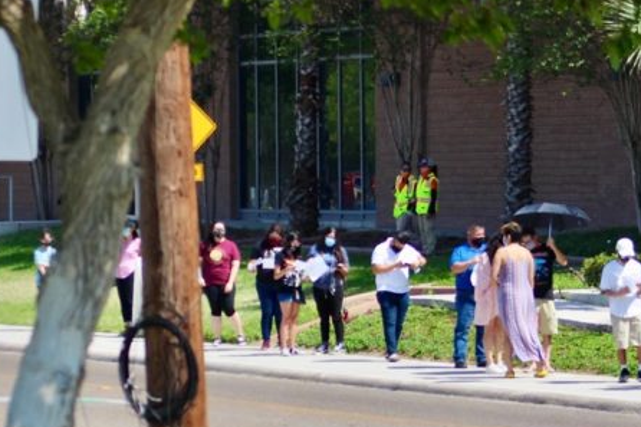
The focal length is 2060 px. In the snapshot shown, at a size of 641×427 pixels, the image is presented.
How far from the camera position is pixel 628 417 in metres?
21.9

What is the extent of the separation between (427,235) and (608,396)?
16875 mm

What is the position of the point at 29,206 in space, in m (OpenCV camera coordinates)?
(-7.84, -0.20, 55.50)

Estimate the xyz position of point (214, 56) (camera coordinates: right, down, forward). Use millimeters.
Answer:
(-2382, -3525, 46668)

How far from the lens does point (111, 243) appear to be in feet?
26.9

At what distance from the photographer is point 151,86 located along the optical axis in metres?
8.45

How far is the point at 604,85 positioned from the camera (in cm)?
3850

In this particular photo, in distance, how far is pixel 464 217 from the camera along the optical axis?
43841 mm

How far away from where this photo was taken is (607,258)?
33.0 m

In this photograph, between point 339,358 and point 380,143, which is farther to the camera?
point 380,143

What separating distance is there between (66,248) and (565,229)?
3357 centimetres

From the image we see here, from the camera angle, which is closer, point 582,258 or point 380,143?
point 582,258

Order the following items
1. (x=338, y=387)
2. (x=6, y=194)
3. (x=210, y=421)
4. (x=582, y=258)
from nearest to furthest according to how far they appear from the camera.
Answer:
(x=210, y=421) → (x=338, y=387) → (x=582, y=258) → (x=6, y=194)

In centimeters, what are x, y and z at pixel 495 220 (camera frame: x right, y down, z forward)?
(364, 15, 4316)

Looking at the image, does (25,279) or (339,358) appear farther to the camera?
(25,279)

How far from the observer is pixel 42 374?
8044 millimetres

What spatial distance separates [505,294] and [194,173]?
13.7m

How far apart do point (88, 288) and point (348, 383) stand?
17615 mm

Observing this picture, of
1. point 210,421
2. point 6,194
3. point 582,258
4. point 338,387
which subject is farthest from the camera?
point 6,194

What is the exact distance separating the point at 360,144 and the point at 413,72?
5.54 meters

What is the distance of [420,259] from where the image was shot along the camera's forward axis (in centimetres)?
2755

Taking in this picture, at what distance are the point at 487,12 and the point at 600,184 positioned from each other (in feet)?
101

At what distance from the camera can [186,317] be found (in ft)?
35.6
